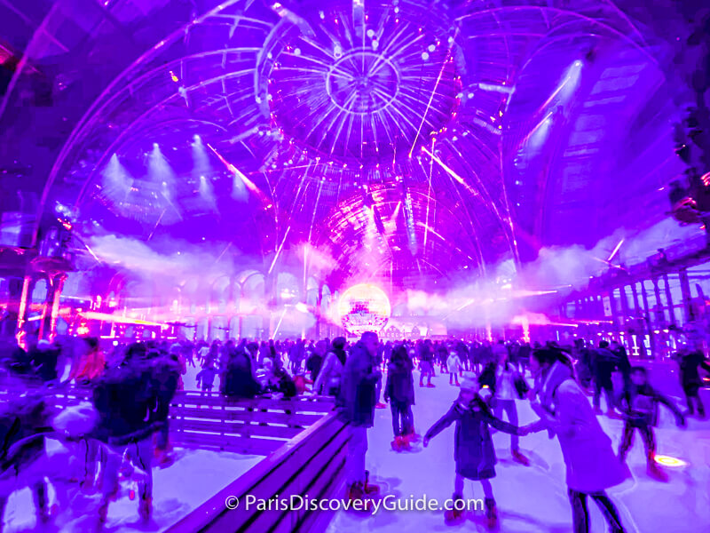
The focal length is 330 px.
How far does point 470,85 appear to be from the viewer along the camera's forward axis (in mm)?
16250

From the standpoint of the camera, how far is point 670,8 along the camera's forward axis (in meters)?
6.74

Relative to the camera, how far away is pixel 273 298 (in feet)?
88.0

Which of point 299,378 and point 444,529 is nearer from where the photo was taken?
point 444,529

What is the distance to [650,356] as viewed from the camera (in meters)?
10.9

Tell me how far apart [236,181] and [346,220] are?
35.3 ft

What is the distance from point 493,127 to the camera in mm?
17578

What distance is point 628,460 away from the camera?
179 inches

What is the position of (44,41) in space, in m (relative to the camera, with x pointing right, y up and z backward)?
(-9.24, 6.70, -9.80)

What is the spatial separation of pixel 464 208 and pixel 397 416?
75.2ft

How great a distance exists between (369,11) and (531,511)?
17793 millimetres

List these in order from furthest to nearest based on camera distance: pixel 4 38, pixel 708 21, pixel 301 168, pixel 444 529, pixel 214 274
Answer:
pixel 214 274
pixel 301 168
pixel 4 38
pixel 708 21
pixel 444 529

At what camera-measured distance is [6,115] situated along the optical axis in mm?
9234

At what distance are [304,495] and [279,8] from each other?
16.6 metres

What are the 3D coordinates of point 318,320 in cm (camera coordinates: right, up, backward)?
(-355, -518, -3175)

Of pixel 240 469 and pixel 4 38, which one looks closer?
pixel 240 469

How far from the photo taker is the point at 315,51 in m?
16.1

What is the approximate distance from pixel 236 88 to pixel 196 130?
12.7ft

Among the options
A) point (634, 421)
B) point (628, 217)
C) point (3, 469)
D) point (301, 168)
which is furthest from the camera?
point (301, 168)

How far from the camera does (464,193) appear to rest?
24531mm

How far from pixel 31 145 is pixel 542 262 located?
2449cm

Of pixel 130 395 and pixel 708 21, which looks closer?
pixel 130 395

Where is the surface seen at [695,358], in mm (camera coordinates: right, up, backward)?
(6562, -1771, -6344)
